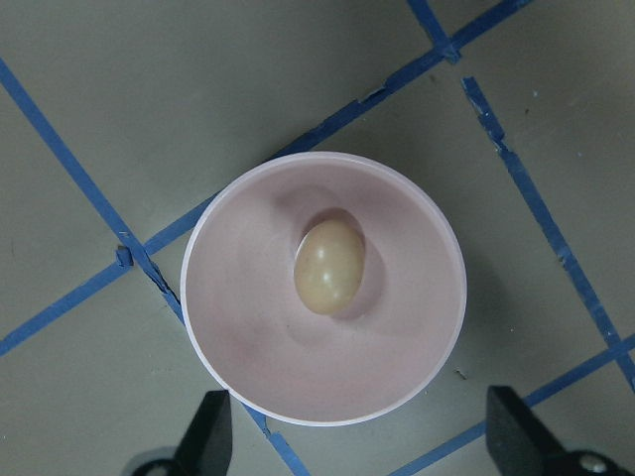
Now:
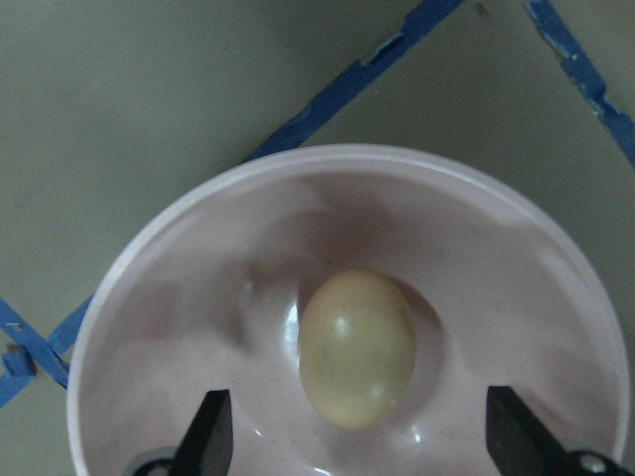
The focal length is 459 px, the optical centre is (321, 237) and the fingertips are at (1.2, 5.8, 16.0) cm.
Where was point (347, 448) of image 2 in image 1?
[319, 334]
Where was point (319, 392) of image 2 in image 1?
[304, 289]
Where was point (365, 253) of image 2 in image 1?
[343, 214]
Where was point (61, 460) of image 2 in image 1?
[139, 322]
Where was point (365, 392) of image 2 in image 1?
[330, 293]
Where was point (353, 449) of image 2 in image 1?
[323, 335]
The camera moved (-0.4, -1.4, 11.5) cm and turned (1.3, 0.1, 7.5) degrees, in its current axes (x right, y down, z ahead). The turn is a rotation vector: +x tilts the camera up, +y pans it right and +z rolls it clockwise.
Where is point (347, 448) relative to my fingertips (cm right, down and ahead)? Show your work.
Same point in image 1: (319, 334)
Lens distortion: small
Without the rotation = (319, 334) rotated by (-1.3, -0.1, -7.5) degrees = (332, 344)
Disparity in y = 344 − 448 = -104 px
Pixels from centre = 344 − 237 = 107 px
Depth = (focal length × move down − pixels from centre × move ahead) ÷ disparity = (459 × (-1.4) − 107 × 11.5) ÷ (-104) = (-642.6 − 1230.5) ÷ (-104) = -1873.1 ÷ (-104) = 18.0 cm
Right of the camera = (x − centre x) × depth ÷ focal length = (347 − 321) × 18.0 ÷ 459 = 1.0 cm
Down from the camera = (y − centre y) × depth ÷ focal length = (448 − 237) × 18.0 ÷ 459 = 8.3 cm
From the fingertips = (right, down, depth) − fingertips = (1.0, 8.3, 18.0) − (1.2, 5.8, 16.0) = (-0.2, 2.5, 2.0) cm
Would closing now pinch that exact spot? no
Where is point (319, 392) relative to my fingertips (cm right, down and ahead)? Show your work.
Same point in image 1: (304, 289)
Lens distortion: small
Without the rotation = (304, 289) rotated by (-1.3, -0.1, -7.5) degrees = (311, 301)
Disparity in y = 301 − 392 = -91 px
Pixels from centre = 301 − 237 = 64 px
Depth = (focal length × move down − pixels from centre × move ahead) ÷ disparity = (459 × (-1.4) − 64 × 11.5) ÷ (-91) = (-642.6 − 736) ÷ (-91) = -1378.6 ÷ (-91) = 15.1 cm
Right of the camera = (x − centre x) × depth ÷ focal length = (319 − 321) × 15.1 ÷ 459 = -0.1 cm
Down from the camera = (y − centre y) × depth ÷ focal length = (392 − 237) × 15.1 ÷ 459 = 5.1 cm
From the fingertips = (right, down, depth) − fingertips = (-0.1, 5.1, 15.1) − (1.2, 5.8, 16.0) = (-1.3, -0.7, -0.9) cm
Would closing now pinch that exact spot? yes
